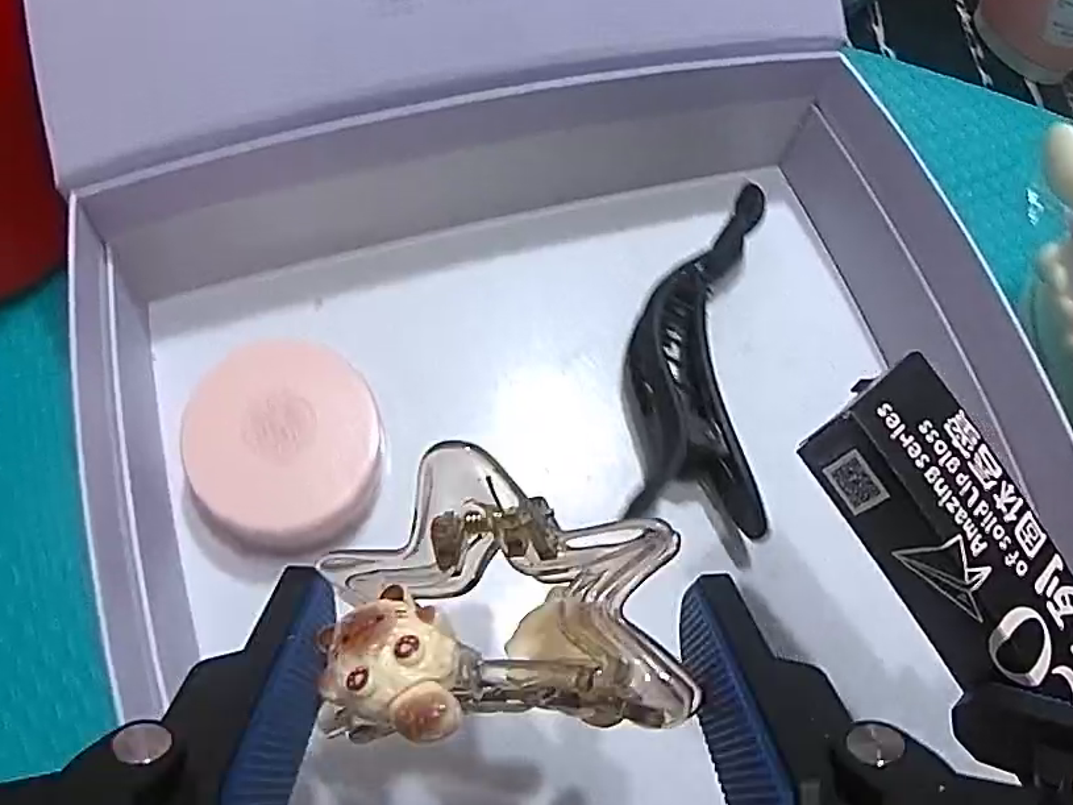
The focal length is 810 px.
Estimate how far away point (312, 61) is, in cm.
18.1
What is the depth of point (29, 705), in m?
0.177
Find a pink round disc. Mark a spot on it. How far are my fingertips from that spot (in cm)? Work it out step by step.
Where the fingertips would meet: at (497, 586), depth ≈ 13.1 cm
Pink round disc: at (279, 432), depth ≈ 18.9 cm
Forward = object depth - fingertip depth = 18.9 - 13.1 = 5.8 cm
Right of the fingertips ≈ -5.2 cm
Down from the fingertips ≈ -2.1 cm
Distance = sqrt(forward^2 + right^2 + down^2) = sqrt(5.8^2 + (-5.2)^2 + (-2.1)^2) = 8.1 cm
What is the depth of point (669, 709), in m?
0.105
